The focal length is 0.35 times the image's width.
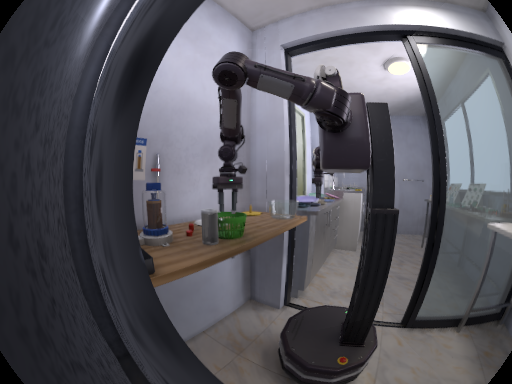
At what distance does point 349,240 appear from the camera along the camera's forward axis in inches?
95.06

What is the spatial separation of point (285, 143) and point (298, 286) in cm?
115.8

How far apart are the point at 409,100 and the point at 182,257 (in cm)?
372.8

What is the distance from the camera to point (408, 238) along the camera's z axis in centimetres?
254.6

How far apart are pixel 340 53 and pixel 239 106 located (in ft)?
6.236

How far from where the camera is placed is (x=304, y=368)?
0.482 metres

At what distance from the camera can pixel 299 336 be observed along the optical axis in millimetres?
679

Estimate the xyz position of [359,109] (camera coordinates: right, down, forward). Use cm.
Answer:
(34.1, -27.1, 48.8)

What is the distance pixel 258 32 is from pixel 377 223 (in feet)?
5.927

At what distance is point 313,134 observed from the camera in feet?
8.254

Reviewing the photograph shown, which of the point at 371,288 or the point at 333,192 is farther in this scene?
the point at 333,192

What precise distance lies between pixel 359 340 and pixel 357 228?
2.080 metres

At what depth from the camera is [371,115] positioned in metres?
0.534

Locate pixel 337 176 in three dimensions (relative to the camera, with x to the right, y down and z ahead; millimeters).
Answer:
(1775, -338, 3675)

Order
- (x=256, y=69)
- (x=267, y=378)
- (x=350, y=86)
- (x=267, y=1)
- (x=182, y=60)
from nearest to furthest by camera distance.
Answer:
(x=256, y=69) → (x=267, y=378) → (x=182, y=60) → (x=267, y=1) → (x=350, y=86)

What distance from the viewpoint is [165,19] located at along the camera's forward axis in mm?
14

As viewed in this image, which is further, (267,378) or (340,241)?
(340,241)

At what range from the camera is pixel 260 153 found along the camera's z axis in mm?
1292

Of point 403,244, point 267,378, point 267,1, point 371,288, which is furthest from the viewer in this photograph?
point 403,244

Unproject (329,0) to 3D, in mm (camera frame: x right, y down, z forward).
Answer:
(588, -1533, 775)

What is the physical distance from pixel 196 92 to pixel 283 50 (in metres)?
0.878

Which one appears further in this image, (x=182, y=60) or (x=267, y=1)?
(x=267, y=1)

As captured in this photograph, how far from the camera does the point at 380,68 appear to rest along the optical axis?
1.536m
